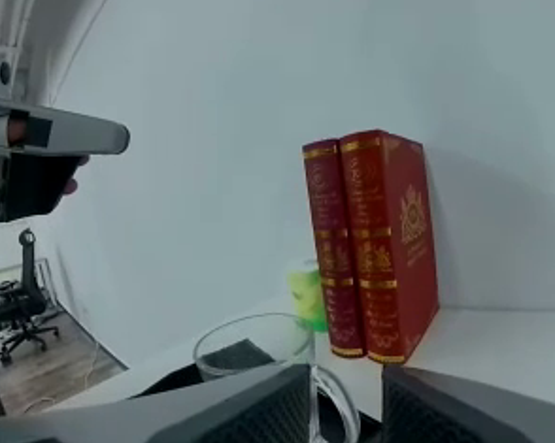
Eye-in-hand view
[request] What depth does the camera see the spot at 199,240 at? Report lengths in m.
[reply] roughly 0.844 meters
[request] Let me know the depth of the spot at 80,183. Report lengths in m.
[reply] roughly 1.716 meters
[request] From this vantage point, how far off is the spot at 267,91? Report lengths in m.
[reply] roughly 0.582 meters
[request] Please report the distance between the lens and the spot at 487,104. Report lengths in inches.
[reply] roughly 12.3 inches
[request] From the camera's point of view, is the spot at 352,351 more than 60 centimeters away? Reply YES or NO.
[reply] NO
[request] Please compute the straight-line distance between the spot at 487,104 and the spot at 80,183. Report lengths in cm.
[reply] roughly 208.9 centimeters
